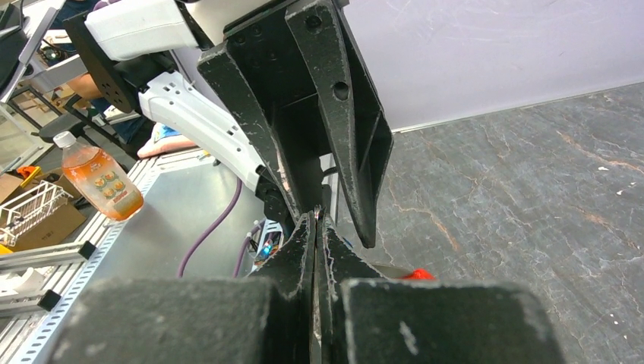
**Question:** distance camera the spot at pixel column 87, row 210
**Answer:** Approximately 2.33 metres.

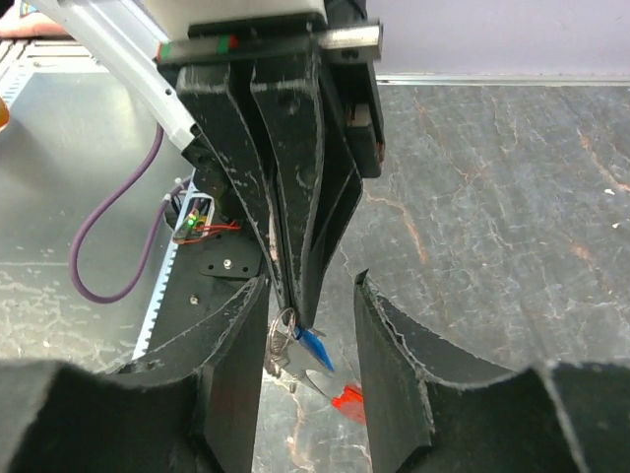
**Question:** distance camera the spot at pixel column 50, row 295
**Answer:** Approximately 0.48 metres.

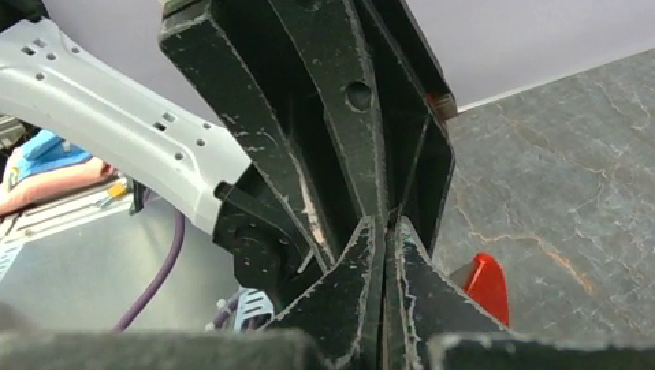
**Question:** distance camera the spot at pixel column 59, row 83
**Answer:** Approximately 0.42 metres.

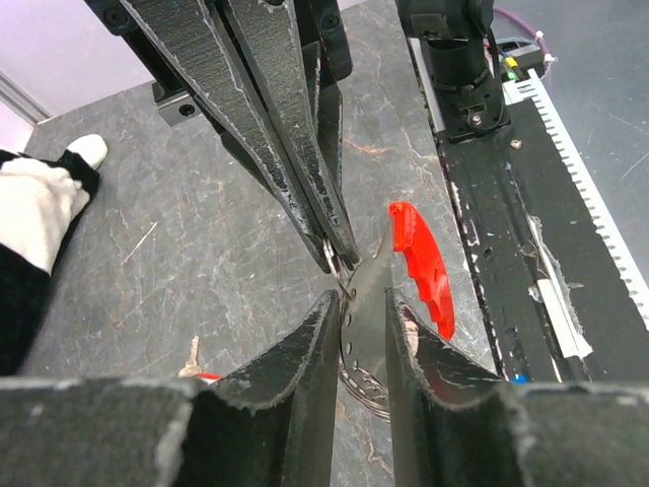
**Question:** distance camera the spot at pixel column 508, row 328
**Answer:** Approximately 0.35 metres.

